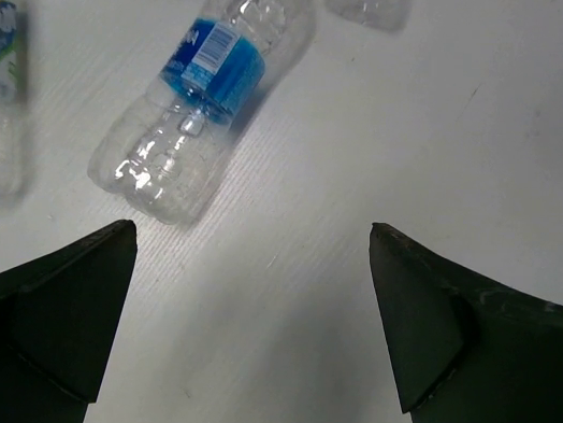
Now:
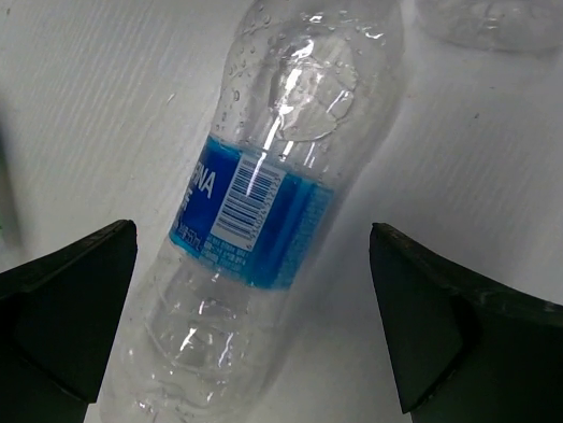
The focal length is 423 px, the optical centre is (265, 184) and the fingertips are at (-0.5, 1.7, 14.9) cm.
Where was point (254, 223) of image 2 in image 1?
[219, 59]
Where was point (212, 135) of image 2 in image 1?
[199, 16]
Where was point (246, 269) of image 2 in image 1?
[210, 85]
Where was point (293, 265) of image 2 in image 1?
[236, 99]
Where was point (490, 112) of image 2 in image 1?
[361, 58]
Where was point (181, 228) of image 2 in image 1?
[171, 63]
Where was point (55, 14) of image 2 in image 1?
out of view
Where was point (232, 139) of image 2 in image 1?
[212, 17]
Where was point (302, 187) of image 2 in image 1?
[249, 47]
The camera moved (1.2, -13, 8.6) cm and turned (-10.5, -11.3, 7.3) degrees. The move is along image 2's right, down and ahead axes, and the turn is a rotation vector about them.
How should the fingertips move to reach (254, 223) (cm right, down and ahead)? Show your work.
In image 1: (219, 59)
Lens distortion: small
Without the rotation = (219, 59) rotated by (10.5, 11.3, -7.3) degrees = (281, -28)
Disparity in y = -28 - 223 = -251 px
Pixels from centre = -28 - 184 = -212 px
Depth = (focal length * move down - pixels from centre * move ahead) / disparity = (423 * (-13) - (-212) * 8.6) / (-251) = (-5499 - (-1823.2)) / (-251) = -3675.8 / (-251) = 14.6 cm
Right of the camera = (x - centre x) * depth / focal length = (254 - 265) * 14.6 / 423 = -0.4 cm
Down from the camera = (y - centre y) * depth / focal length = (223 - 184) * 14.6 / 423 = 1.3 cm
From the fingertips = (right, down, depth) - fingertips = (-0.4, 1.3, 14.6) - (-0.5, 1.7, 14.9) = (0.1, -0.4, -0.3) cm
Between the fingers? yes
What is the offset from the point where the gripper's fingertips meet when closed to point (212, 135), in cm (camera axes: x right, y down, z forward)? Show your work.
In image 1: (199, 16)
Lens distortion: small
Without the rotation = (199, 16) rotated by (10.5, 11.3, -7.3) degrees = (253, -73)
Disparity in y = -73 - 135 = -208 px
Pixels from centre = -73 - 184 = -257 px
Depth = (focal length * move down - pixels from centre * move ahead) / disparity = (423 * (-13) - (-257) * 8.6) / (-208) = (-5499 - (-2210.2)) / (-208) = -3288.8 / (-208) = 15.8 cm
Right of the camera = (x - centre x) * depth / focal length = (212 - 265) * 15.8 / 423 = -2.0 cm
Down from the camera = (y - centre y) * depth / focal length = (135 - 184) * 15.8 / 423 = -1.8 cm
From the fingertips = (right, down, depth) - fingertips = (-2.0, -1.8, 15.8) - (-0.5, 1.7, 14.9) = (-1.5, -3.5, 0.9) cm
Between the fingers? no
